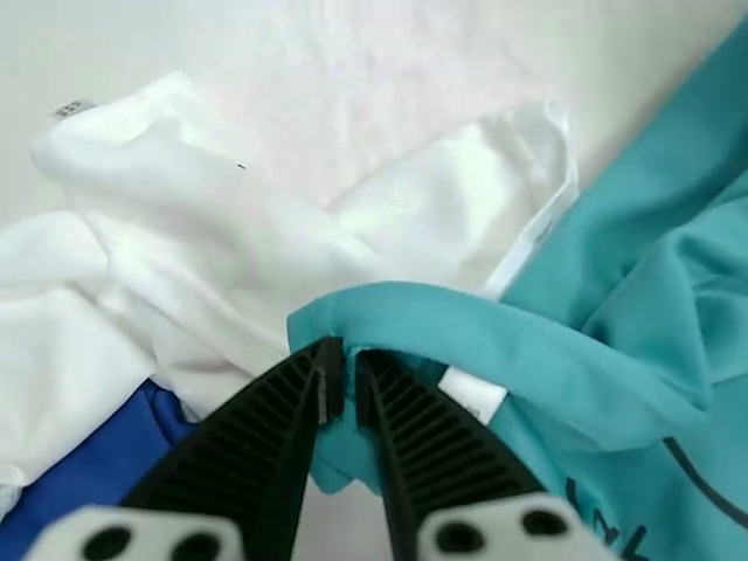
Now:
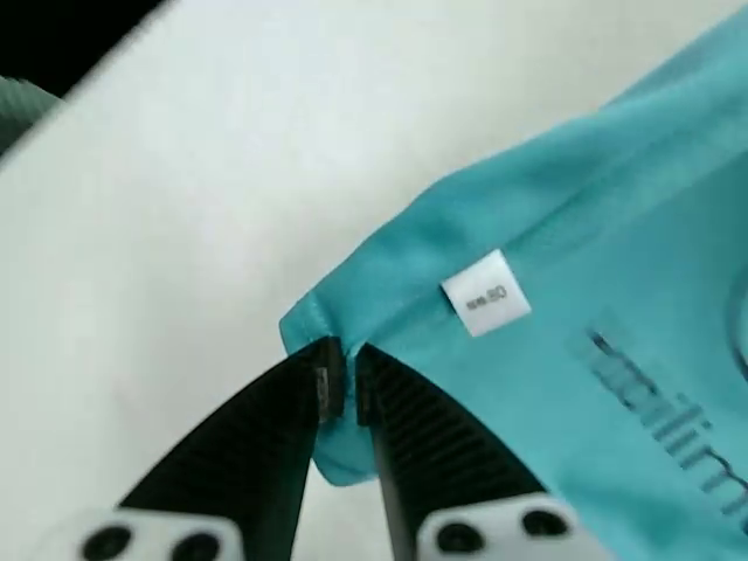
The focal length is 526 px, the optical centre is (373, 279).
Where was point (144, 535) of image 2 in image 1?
on the gripper
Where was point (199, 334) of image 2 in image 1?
out of view
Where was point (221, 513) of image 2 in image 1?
on the gripper
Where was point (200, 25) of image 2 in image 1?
out of view
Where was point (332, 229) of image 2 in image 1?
out of view
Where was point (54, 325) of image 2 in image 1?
out of view
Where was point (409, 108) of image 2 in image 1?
out of view
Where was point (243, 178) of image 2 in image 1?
out of view
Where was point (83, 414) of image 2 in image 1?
out of view
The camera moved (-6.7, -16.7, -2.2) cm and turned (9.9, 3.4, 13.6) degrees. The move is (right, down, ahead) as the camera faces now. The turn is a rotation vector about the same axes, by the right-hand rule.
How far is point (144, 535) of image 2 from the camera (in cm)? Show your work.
Match in image 1: it moves with the camera, so can't triangulate
Depth by eye: about 7.0 cm
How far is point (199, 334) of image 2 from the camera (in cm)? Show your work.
Match in image 1: out of view, so can't triangulate
Depth by eye: about 27.0 cm
